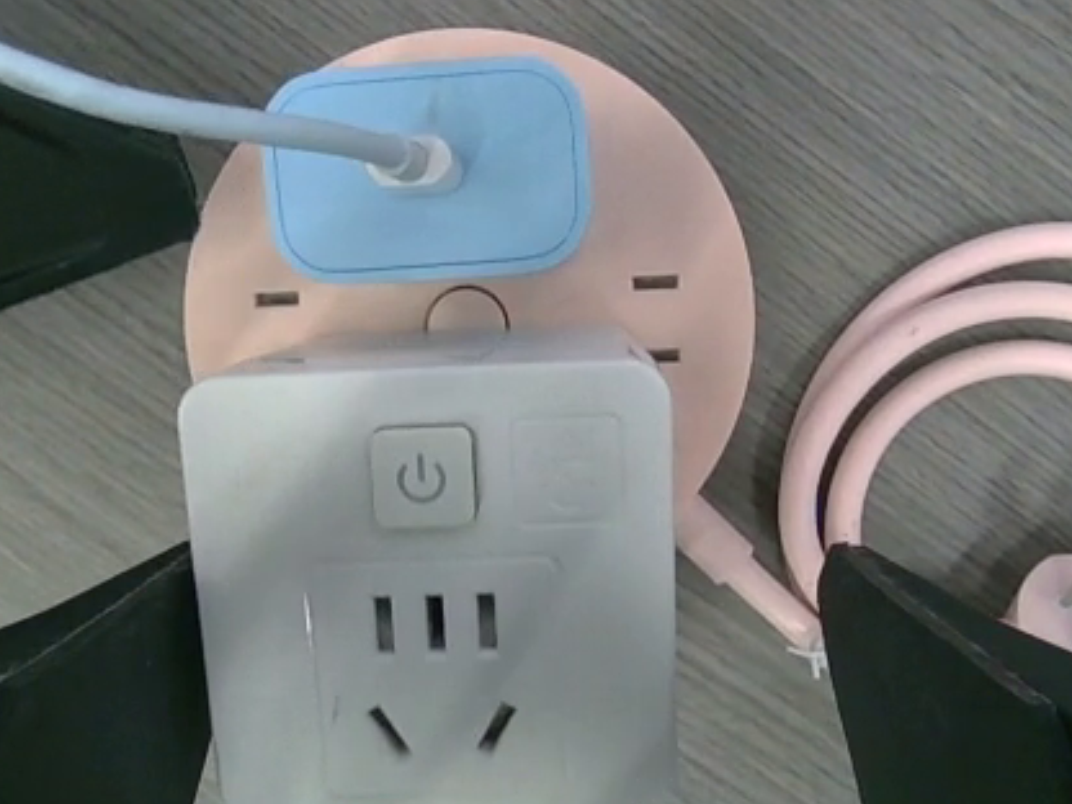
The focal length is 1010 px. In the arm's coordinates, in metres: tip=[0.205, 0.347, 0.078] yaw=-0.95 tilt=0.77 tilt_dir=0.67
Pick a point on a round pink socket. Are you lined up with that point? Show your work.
Round pink socket: pixel (660, 266)
Where the gripper would land, going straight down: (523, 569)
Error right in the image ≈ 0.021 m
Error up in the image ≈ 0.046 m
Image right, in the arm's axes = (cos(yaw), sin(yaw)) = (cos(-0.95), sin(-0.95)) = (0.582, -0.813)
Image up, in the arm's axes = (-sin(yaw), cos(yaw)) = (0.813, 0.582)
Move = error right × image right + error up × image up = 0.021 × (0.582, -0.813) + 0.046 × (0.813, 0.582) = (0.050, 0.010) m
Target = tip + move = (0.205, 0.347) + (0.050, 0.010) = (0.255, 0.357) m
Length of the move = √(0.050² + 0.010²) = 0.051 m
Lined up (within 0.02 m)? 0.051 ≥ 0.02, so no
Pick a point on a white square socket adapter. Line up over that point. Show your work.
White square socket adapter: pixel (431, 539)
Where the gripper would land, going straight down: (523, 569)
Error right in the image ≈ -0.009 m
Error up in the image ≈ 0.010 m
Image right, in the arm's axes = (cos(yaw), sin(yaw)) = (cos(-0.95), sin(-0.95)) = (0.582, -0.813)
Image up, in the arm's axes = (-sin(yaw), cos(yaw)) = (0.813, 0.582)
Move = error right × image right + error up × image up = -0.009 × (0.582, -0.813) + 0.010 × (0.813, 0.582) = (0.003, 0.013) m
Target = tip + move = (0.205, 0.347) + (0.003, 0.013) = (0.208, 0.360) m
Length of the move = √(0.003² + 0.013²) = 0.013 m
Lined up before moving (within 0.02 m)? 0.013 < 0.02, so yes
